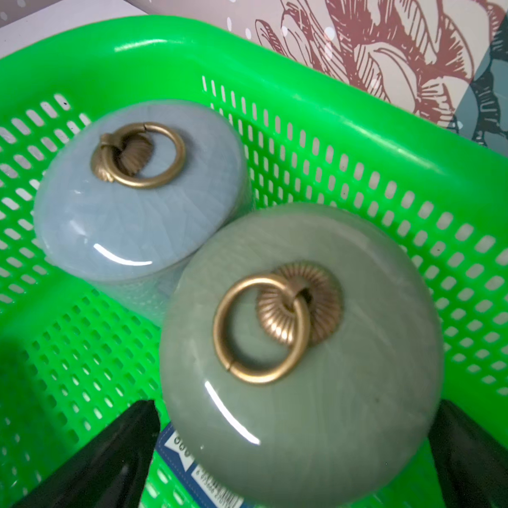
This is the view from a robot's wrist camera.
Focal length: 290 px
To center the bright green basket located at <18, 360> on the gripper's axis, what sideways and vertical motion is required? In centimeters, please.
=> left by 15.4cm; down by 3.5cm
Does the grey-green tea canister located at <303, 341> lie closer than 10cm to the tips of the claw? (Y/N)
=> Y
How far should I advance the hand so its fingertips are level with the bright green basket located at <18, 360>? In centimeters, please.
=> roughly 5.4cm
